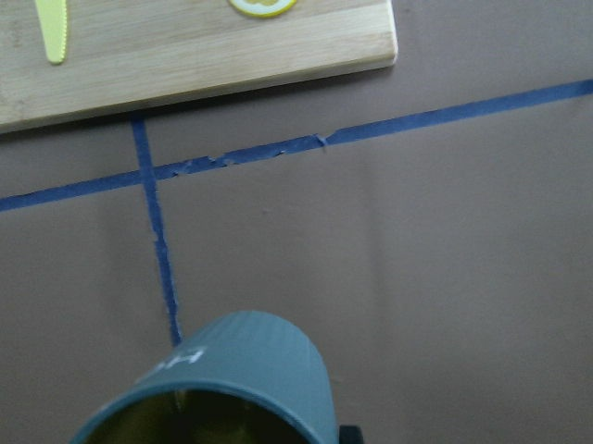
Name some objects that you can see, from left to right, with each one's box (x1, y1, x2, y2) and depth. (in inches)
wooden cutting board: [0, 0, 397, 132]; 11.6 in
yellow plastic knife: [35, 0, 68, 65]; 11.6 in

